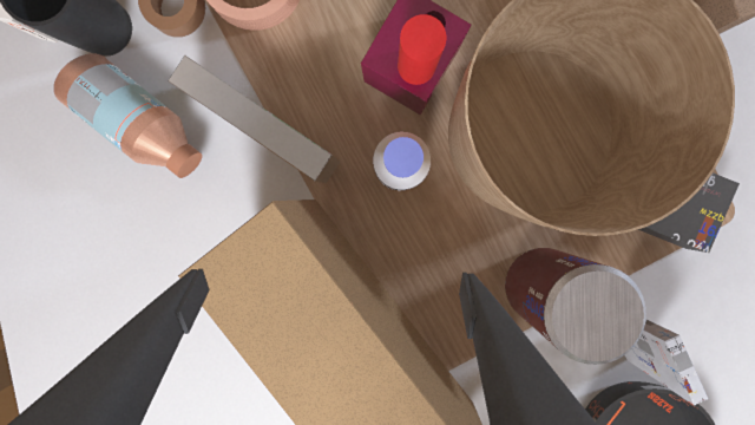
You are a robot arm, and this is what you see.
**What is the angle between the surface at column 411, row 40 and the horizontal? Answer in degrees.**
0 deg.

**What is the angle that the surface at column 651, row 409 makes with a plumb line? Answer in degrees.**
90 deg.

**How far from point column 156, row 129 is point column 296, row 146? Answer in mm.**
129 mm.

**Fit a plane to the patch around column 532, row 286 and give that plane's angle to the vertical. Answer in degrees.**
0 deg.

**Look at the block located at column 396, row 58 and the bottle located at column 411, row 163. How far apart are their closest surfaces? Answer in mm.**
30 mm.

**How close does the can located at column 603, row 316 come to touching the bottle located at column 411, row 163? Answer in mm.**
121 mm.

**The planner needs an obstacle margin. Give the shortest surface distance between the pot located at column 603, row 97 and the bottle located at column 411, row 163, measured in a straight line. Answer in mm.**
22 mm.

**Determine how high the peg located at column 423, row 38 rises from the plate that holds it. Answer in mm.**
60 mm.

